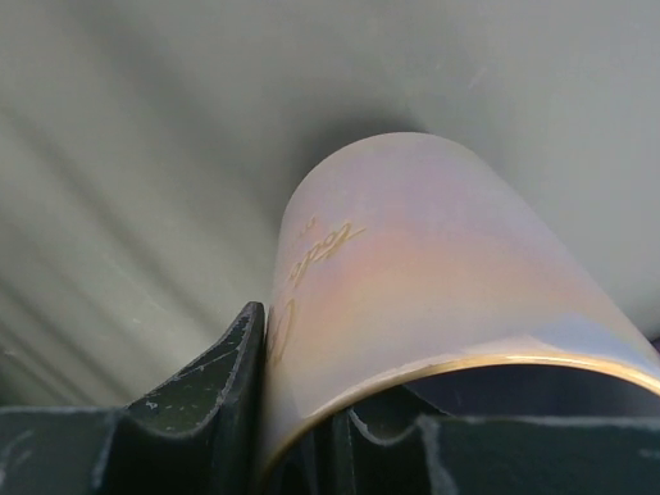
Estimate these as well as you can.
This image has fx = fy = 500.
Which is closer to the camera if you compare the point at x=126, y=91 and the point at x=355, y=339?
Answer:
the point at x=355, y=339
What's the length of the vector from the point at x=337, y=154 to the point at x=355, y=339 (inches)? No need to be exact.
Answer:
4 in
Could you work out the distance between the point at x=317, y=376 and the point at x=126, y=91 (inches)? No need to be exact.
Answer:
5 in
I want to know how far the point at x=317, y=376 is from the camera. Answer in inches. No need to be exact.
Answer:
3 in
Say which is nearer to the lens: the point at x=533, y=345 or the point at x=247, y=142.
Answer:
the point at x=533, y=345
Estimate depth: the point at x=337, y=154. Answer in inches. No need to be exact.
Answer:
7 in
